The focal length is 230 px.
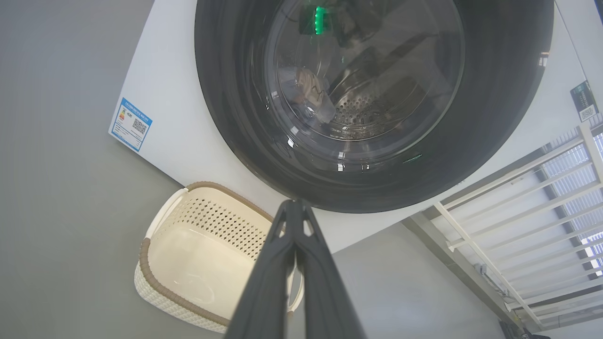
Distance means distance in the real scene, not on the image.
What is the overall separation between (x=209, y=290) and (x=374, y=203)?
37.3 cm

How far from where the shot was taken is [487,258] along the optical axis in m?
1.47

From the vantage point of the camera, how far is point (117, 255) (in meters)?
0.39

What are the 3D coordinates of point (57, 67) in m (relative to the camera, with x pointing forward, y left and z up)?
(0.505, 0.574, 0.227)

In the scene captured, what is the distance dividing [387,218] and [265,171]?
0.28 m

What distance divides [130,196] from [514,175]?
1.68 m

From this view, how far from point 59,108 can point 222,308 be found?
0.54 m

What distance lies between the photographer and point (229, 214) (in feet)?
1.64

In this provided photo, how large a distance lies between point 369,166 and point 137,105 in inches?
17.85

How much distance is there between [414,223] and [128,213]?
56.15 inches

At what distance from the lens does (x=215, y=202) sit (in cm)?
48.0

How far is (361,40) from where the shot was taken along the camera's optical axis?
34.5cm

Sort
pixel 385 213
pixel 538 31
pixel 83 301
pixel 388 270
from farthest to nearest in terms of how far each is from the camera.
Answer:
pixel 388 270, pixel 385 213, pixel 83 301, pixel 538 31

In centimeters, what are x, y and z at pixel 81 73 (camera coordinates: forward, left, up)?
(54.1, 54.5, 22.5)

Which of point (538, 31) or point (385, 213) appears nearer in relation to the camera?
point (538, 31)

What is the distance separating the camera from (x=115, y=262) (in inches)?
15.03

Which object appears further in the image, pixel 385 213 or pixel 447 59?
pixel 385 213

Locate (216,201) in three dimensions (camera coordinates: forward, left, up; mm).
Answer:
(477, 175, -78)

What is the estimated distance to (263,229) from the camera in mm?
513

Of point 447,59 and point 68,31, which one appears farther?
point 68,31

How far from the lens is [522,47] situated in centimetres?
25.4

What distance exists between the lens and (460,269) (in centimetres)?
145.4

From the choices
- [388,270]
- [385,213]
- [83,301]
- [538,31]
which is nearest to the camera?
[538,31]
